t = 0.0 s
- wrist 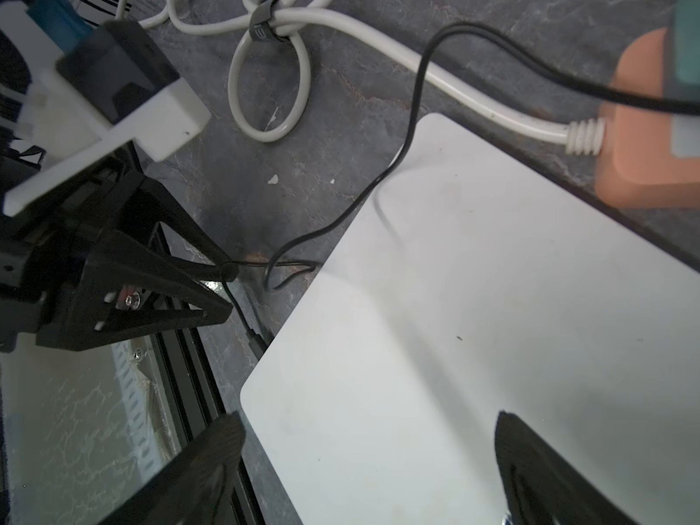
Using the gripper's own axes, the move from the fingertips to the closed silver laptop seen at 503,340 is 6 centimeters right, 0 centimeters up and 4 centimeters forward.
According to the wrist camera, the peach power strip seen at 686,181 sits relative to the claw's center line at 7 centimeters up.
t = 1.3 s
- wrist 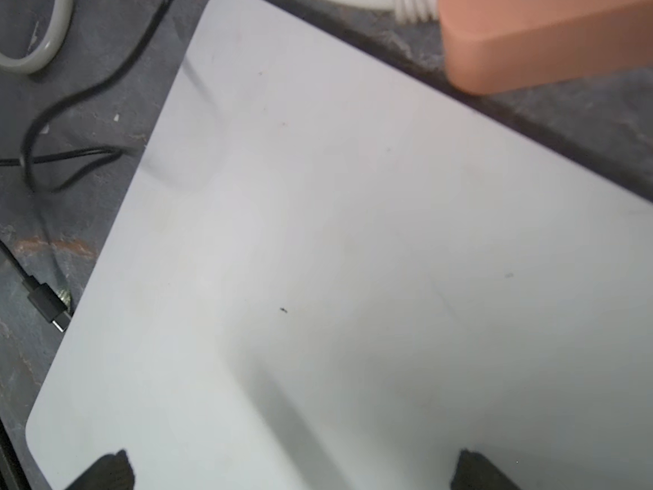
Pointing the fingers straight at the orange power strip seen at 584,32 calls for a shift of 6 centimeters right and 9 centimeters up.
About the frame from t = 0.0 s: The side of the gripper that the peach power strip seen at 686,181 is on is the right.
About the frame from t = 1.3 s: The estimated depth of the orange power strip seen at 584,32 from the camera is 8 centimeters.
